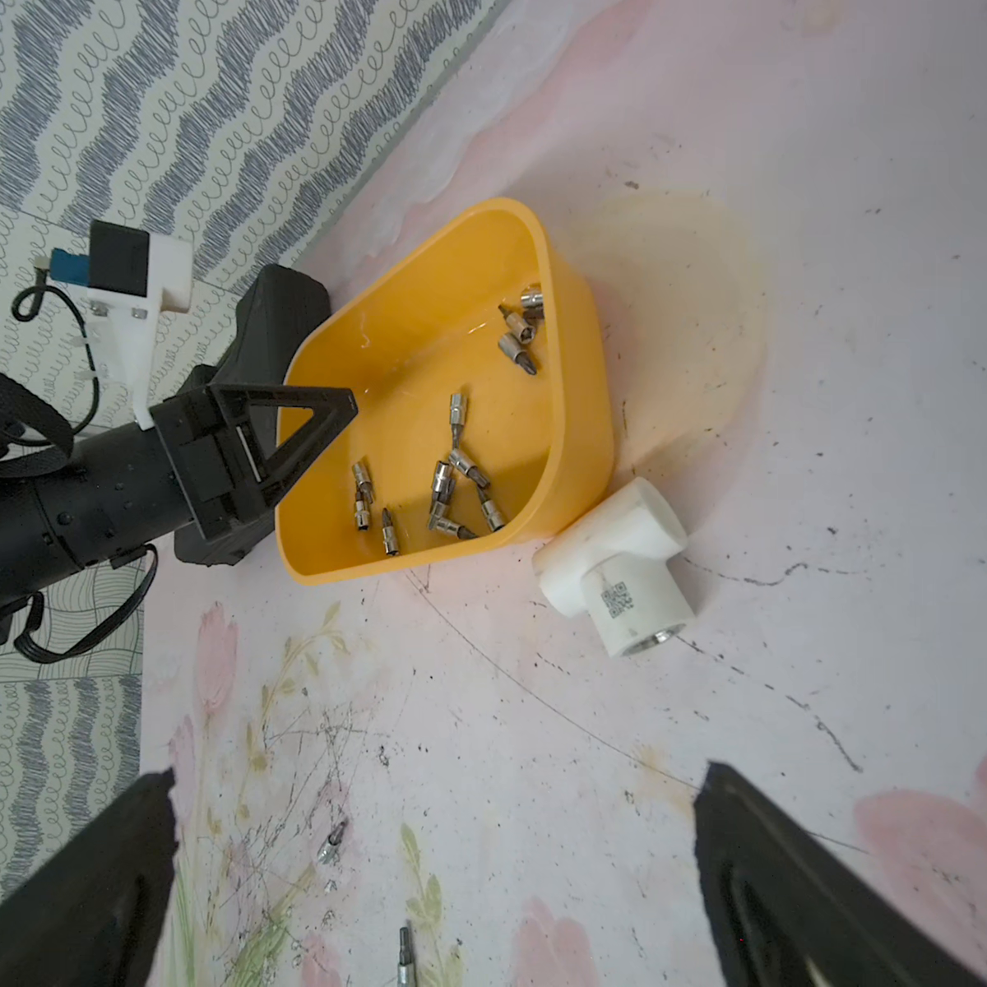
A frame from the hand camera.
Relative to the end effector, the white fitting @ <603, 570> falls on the right.
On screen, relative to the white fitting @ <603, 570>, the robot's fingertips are lower.
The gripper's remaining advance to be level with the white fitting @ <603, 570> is 13.0 centimetres.
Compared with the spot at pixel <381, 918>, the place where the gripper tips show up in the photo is higher.
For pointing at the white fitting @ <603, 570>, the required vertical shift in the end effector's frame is down.
